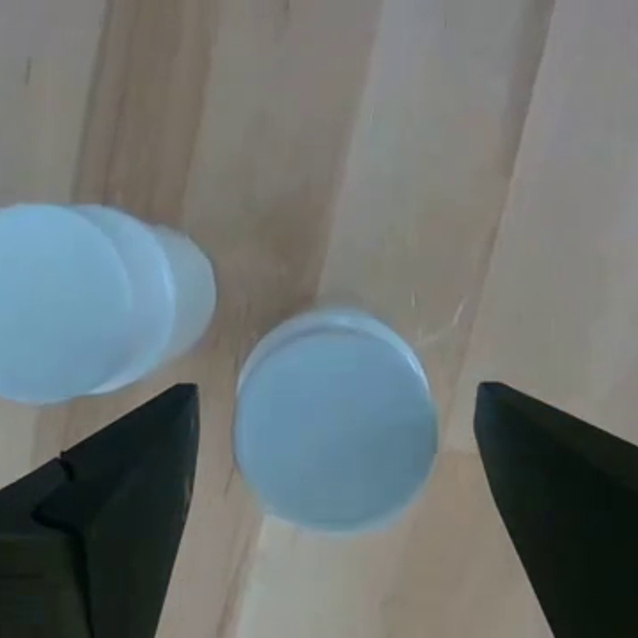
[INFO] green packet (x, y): not in frame
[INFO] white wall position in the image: not in view
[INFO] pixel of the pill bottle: [335, 420]
